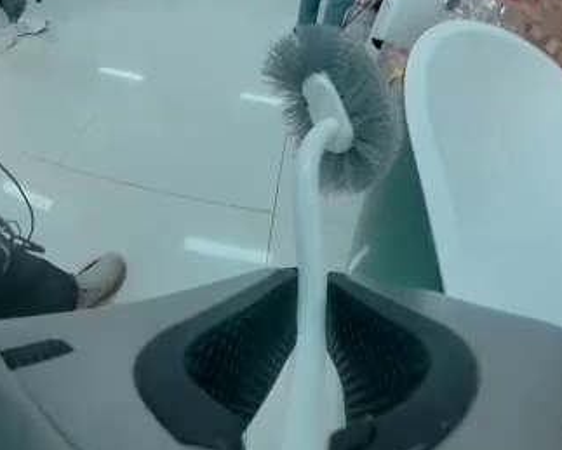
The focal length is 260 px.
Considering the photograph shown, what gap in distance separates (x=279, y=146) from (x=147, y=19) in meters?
1.403

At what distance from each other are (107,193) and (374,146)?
94.0cm

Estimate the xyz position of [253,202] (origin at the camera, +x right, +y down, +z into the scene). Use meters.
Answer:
(-0.096, -0.075, 0.918)

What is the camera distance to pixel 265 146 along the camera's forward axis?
1.032m

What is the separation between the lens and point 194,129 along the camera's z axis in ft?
3.303

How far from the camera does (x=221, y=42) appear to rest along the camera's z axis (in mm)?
1328

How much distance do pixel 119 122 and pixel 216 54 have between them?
0.691 metres

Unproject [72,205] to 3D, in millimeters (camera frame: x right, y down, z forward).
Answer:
(-690, -20, 785)

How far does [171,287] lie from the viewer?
764 mm

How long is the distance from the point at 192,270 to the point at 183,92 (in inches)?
31.52

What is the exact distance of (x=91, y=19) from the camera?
127.4cm

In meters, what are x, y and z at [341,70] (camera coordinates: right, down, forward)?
(0.031, -0.078, 0.116)

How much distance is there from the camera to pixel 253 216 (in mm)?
897

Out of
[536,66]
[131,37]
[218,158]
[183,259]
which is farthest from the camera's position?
[131,37]

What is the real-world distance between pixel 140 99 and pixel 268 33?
1.021m

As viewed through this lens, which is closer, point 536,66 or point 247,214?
point 536,66

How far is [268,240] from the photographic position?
0.868m

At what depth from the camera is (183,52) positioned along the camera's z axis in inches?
48.25

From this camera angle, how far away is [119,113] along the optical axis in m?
0.969

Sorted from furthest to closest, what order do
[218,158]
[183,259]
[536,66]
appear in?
1. [218,158]
2. [183,259]
3. [536,66]

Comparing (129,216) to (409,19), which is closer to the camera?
(129,216)

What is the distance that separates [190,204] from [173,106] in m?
0.491

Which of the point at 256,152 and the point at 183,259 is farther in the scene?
the point at 256,152
